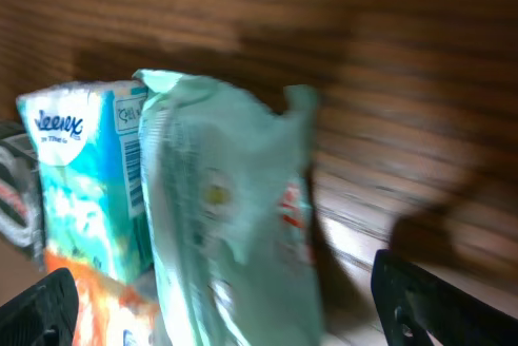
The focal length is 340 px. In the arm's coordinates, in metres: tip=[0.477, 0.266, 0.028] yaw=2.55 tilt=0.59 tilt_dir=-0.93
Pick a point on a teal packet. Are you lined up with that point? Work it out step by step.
Teal packet: pixel (226, 150)
Where the gripper would land: (227, 275)
Offset right in the image ≈ -0.006 m
Offset up in the image ≈ 0.036 m
Image right, in the arm's axes = (cos(yaw), sin(yaw)) = (cos(2.55), sin(2.55)) = (-0.830, 0.558)
Image up, in the arm's axes = (-sin(yaw), cos(yaw)) = (-0.558, -0.830)
Move = offset right · image right + offset up · image up = -0.006 · (-0.830, 0.558) + 0.036 · (-0.558, -0.830) = (-0.015, -0.033) m
Goal = tip + move = (0.477, 0.266) + (-0.015, -0.033) = (0.462, 0.233) m
Distance to move = √((-0.015)² + (-0.033)²) = 0.036 m
Lined up (within 0.02 m)? 0.036 ≥ 0.02, so no
